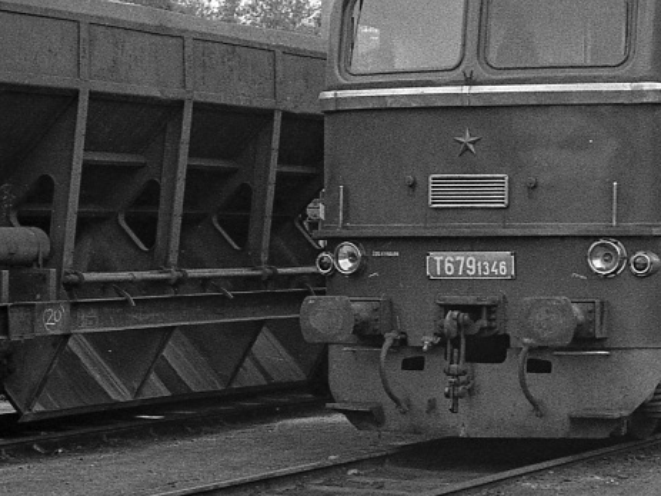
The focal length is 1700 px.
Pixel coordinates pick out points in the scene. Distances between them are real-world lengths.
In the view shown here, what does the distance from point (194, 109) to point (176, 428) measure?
8.75ft

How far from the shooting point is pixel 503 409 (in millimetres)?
11507

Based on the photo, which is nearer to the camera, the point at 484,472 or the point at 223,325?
the point at 484,472

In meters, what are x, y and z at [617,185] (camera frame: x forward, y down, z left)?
(11.36, -0.42, -1.94)

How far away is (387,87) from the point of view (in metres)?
11.9

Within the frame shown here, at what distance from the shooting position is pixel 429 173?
11.8m

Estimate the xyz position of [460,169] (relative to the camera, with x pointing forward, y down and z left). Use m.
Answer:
(11.74, -0.54, -0.90)

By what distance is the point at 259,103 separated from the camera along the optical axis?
583 inches

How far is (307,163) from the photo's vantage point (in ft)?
51.9

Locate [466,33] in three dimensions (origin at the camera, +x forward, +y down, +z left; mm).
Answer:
(11790, -1496, -944)

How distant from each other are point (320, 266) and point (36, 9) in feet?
9.37

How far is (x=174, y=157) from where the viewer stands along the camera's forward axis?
1426 cm

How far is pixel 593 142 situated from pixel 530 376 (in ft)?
5.39

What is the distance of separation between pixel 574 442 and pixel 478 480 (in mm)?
2206

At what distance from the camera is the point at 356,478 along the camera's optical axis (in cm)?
1133

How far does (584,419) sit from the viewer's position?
37.7ft

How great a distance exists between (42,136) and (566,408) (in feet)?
15.4

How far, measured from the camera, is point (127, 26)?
536 inches

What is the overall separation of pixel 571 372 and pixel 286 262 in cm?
516

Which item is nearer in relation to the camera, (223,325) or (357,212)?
(357,212)

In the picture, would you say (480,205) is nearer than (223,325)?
Yes
